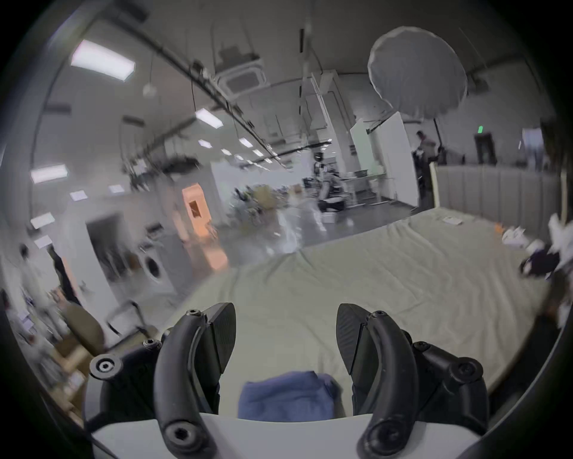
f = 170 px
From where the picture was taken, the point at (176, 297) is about 2.1m away.
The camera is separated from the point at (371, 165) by 3.6m.
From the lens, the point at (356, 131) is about 3.7m away.
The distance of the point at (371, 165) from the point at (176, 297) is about 4.7m.
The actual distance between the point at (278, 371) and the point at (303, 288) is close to 0.4m.
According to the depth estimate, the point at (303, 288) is 0.8m from the camera.
